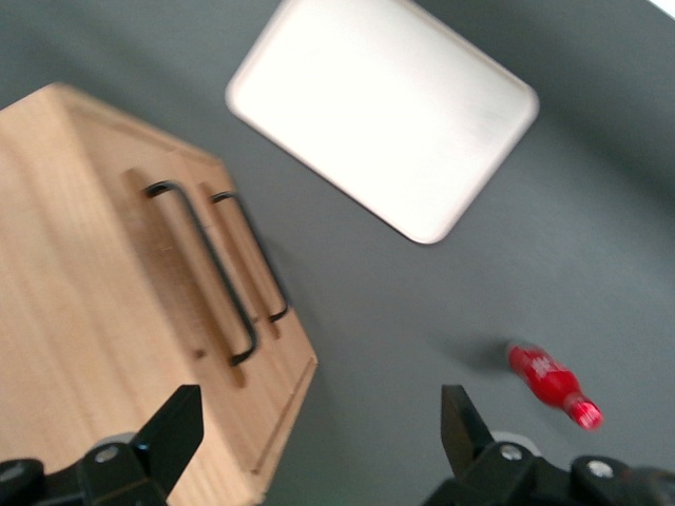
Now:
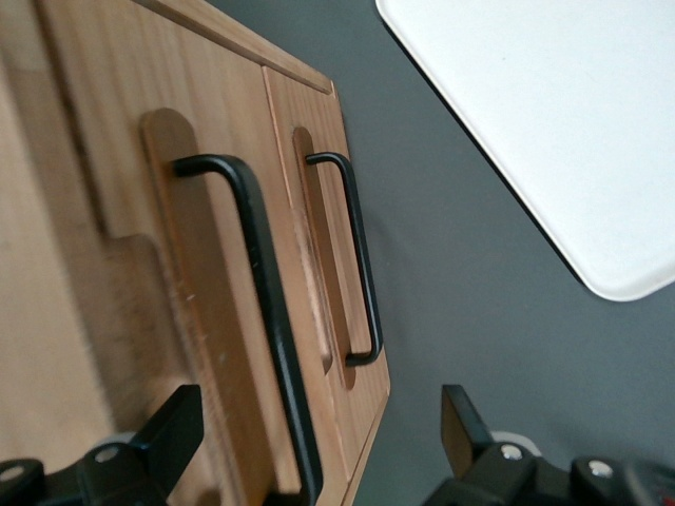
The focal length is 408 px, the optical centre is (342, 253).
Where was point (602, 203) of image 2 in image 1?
[402, 188]
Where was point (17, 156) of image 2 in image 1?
[90, 185]
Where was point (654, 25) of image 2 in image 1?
[389, 88]
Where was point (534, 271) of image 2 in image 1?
[380, 242]
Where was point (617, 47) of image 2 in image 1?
[376, 102]
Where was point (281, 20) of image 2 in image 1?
[172, 130]
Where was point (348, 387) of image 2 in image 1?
[276, 337]
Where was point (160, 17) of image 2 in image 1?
[120, 132]
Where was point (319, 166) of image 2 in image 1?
[222, 203]
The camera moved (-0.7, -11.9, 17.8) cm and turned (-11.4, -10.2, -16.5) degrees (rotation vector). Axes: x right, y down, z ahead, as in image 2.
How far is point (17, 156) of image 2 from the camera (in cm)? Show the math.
Match in image 1: (90, 185)
Lens distortion: small
Without the rotation = (90, 185) rotated by (11.4, 10.2, 16.5) degrees = (207, 49)
Shift in x = 207 − 17 = 190 px
Pixels from centre = 207 − 342 = -135 px
Depth = (focal length × move right − pixels from centre × move ahead) ÷ shift = (408 × (-0.7) − (-135) × 17.8) ÷ 190 = (-285.6 − (-2403)) ÷ 190 = 2117.4 ÷ 190 = 11.1 cm
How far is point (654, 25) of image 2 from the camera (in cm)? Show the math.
Match in image 1: (389, 88)
Lens distortion: small
Without the rotation = (389, 88) rotated by (11.4, 10.2, 16.5) degrees = (540, 9)
Shift in x = 540 − 654 = -114 px
Pixels from centre = 540 − 342 = 198 px
Depth = (focal length × move right − pixels from centre × move ahead) ÷ shift = (408 × (-0.7) − 198 × 17.8) ÷ (-114) = (-285.6 − 3524.4) ÷ (-114) = -3810 ÷ (-114) = 33.4 cm
